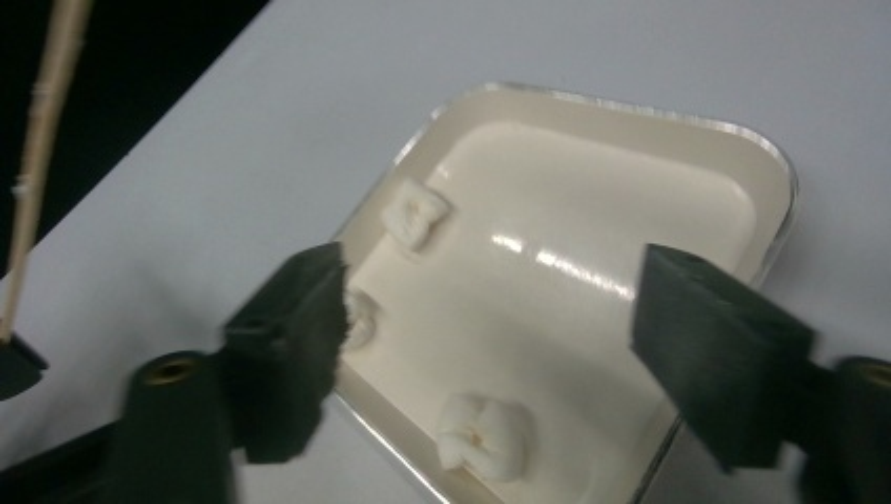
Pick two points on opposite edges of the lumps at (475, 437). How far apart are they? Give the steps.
Physical size ≈ 2.6 cm
Opposite edges: (438, 437), (522, 437)
Apparent size = 522 − 438 = 84 px
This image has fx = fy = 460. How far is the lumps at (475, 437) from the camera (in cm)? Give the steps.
Distance from the camera = focal length × physical size / apparent size = 460 × 2.6 / 84 = 14.2 cm
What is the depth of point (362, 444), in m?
0.171
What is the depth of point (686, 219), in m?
0.160
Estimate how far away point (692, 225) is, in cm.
15.8
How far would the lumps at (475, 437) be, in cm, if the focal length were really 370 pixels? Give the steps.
Distance from the camera = focal length × physical size / apparent size = 370 × 2.6 / 84 = 11.5 cm
